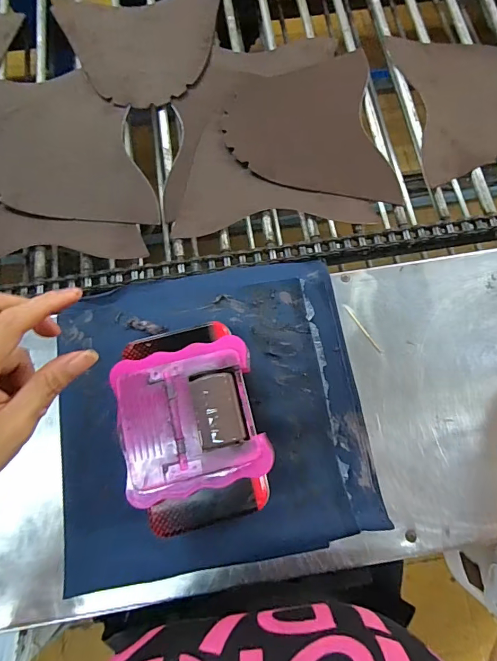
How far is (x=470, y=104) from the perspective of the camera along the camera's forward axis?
1.749 ft

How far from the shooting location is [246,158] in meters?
0.525

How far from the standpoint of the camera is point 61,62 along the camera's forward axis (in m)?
0.581

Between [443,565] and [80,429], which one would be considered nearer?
[80,429]

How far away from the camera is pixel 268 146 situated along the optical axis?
20.99 inches

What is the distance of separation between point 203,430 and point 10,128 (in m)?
0.502

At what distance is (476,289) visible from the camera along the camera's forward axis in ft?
1.548

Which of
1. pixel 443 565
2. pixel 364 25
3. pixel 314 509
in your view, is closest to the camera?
pixel 314 509

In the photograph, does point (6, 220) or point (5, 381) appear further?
point (6, 220)

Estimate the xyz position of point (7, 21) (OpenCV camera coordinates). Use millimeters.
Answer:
(-377, -486, 615)

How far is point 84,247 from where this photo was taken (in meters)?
0.508

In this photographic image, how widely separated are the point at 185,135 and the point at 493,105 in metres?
0.421

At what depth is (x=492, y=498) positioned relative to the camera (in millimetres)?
422

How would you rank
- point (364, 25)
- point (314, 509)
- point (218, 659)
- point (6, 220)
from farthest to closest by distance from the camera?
point (364, 25), point (6, 220), point (314, 509), point (218, 659)

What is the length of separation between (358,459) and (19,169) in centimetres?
54.1

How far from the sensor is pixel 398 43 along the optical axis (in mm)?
577

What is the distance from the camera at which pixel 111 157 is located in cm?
52.9

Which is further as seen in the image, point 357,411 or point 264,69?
point 264,69

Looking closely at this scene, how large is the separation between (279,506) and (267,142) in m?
0.440

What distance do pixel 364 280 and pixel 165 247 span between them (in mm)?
247

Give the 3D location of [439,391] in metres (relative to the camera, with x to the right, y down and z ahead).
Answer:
(0.206, 0.064, 0.444)

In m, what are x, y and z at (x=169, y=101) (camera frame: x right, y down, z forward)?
(-0.109, -0.319, 0.549)

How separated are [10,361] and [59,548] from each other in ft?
0.805
